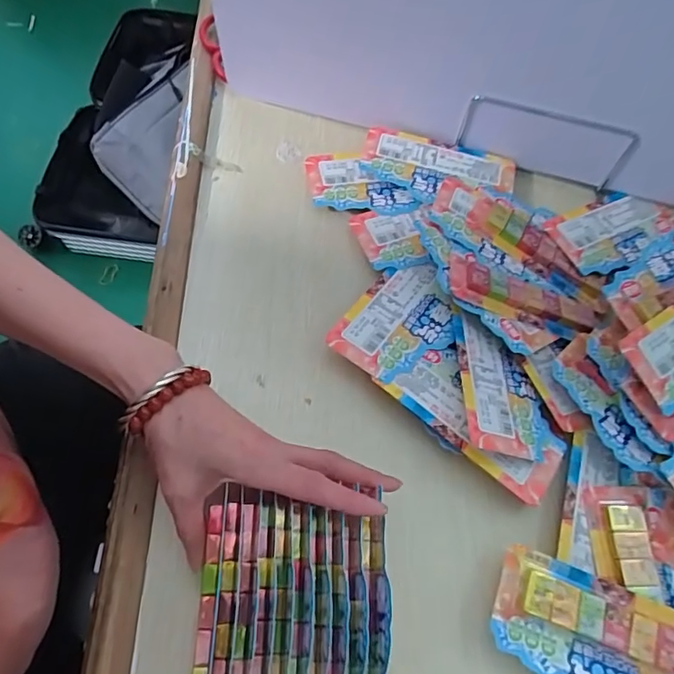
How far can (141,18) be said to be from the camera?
1.339 m

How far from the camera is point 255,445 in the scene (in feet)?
1.015

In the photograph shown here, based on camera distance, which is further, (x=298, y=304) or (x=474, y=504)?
(x=298, y=304)

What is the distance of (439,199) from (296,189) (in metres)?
0.134

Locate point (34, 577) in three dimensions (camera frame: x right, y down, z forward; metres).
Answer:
(-0.146, 0.116, 0.248)

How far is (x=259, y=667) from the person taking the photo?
0.292 meters

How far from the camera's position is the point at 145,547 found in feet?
1.101

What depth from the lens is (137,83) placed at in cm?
112.0

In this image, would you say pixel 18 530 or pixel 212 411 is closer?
pixel 18 530

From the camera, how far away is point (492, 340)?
41.1 cm

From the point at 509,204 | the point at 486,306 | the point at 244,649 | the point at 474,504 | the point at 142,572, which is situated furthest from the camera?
the point at 509,204

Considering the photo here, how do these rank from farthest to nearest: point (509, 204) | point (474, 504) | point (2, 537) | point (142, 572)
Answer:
point (509, 204) → point (474, 504) → point (142, 572) → point (2, 537)

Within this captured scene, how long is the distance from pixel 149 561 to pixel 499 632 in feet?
0.748

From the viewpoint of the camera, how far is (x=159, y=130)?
108.0cm

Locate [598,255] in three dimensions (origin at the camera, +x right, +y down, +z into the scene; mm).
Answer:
(231, -72, 453)

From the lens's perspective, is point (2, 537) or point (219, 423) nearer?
point (2, 537)

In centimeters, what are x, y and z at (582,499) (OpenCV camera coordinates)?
(17.7, 11.7, 37.0)

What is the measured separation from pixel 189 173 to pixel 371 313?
221 mm

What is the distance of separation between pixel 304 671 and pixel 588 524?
0.216 m

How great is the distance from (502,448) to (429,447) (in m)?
0.051

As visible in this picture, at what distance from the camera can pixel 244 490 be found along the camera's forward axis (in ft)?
1.075

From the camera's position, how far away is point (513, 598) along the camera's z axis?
1.085ft

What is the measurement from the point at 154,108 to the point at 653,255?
1.032 metres
